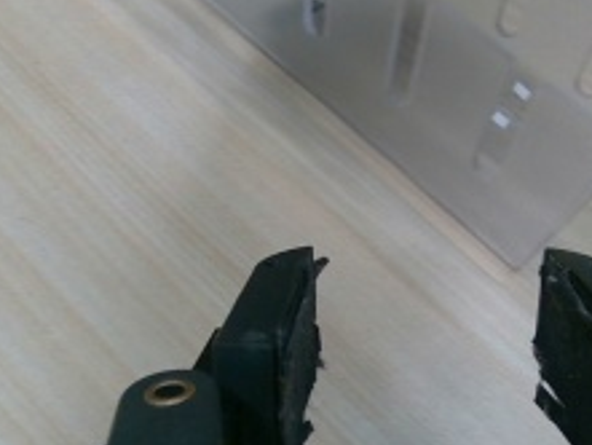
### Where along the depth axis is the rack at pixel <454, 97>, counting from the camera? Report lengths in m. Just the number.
0.191

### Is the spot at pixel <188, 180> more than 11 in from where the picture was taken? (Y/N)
N

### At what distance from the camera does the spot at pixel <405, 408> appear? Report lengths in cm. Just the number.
16.6

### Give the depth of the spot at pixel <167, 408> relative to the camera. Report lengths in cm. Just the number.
6.7

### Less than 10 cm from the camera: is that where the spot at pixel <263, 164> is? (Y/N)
N

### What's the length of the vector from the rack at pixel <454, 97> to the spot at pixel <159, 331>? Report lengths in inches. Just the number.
4.7

